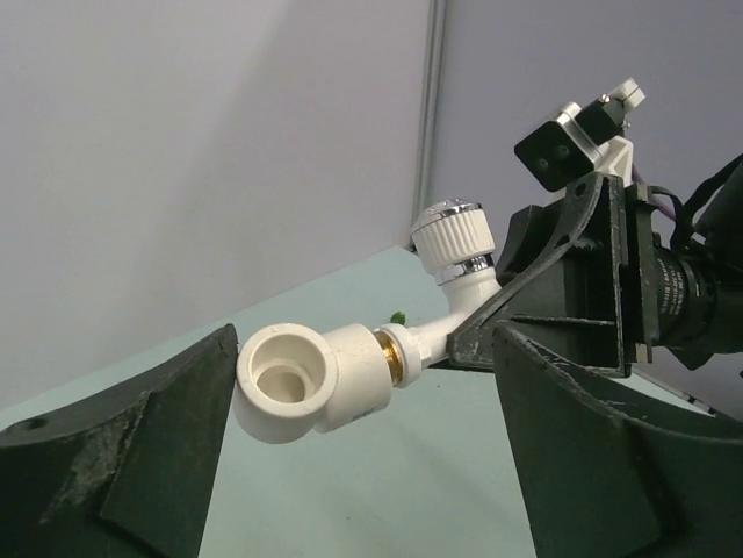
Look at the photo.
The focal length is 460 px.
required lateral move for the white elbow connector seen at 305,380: left
